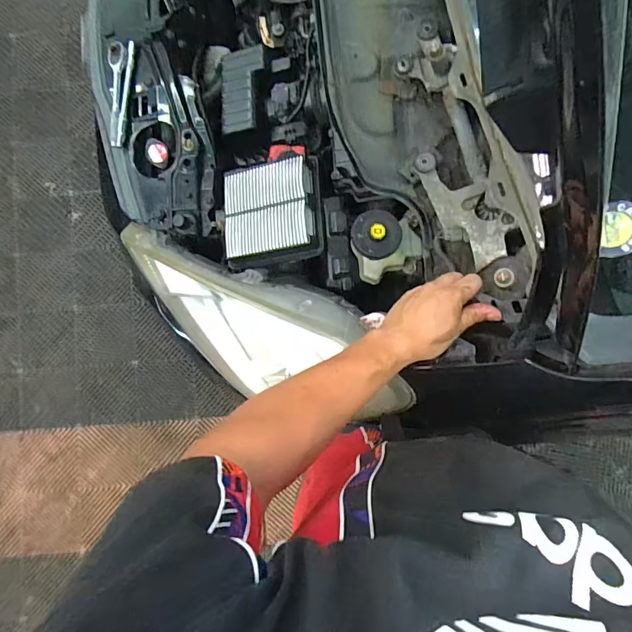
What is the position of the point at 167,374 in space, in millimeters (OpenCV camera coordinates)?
(-509, 202, 1456)

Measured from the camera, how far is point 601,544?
26.8 cm

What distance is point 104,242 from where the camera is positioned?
1.510m

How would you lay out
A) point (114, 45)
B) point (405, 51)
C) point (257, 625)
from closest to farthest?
point (257, 625) → point (405, 51) → point (114, 45)

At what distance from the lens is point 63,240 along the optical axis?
4.955ft

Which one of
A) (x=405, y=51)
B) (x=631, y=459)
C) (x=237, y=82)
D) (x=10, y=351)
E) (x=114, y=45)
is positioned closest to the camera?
(x=405, y=51)

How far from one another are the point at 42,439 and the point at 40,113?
1171mm

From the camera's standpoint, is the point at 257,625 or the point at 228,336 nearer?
the point at 257,625

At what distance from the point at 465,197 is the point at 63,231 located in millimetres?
1426

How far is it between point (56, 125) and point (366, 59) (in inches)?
55.73

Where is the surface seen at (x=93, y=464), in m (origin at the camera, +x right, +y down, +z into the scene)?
(-0.763, 0.509, 1.457)

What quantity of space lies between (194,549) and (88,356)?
1.446 meters

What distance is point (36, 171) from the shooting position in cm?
152.7

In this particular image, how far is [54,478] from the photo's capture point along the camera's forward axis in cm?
143.7

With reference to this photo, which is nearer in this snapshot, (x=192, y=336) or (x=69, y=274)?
(x=192, y=336)

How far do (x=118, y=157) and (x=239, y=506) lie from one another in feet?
2.540

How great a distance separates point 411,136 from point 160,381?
1.182 m

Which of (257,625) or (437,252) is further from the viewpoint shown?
(437,252)

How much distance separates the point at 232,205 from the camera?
69.5cm

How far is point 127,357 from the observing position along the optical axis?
1459 millimetres

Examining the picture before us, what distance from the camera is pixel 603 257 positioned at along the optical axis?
0.470 m

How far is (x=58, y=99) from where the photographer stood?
155.8 centimetres

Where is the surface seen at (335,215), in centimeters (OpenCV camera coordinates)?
(3.1, -15.7, 65.8)
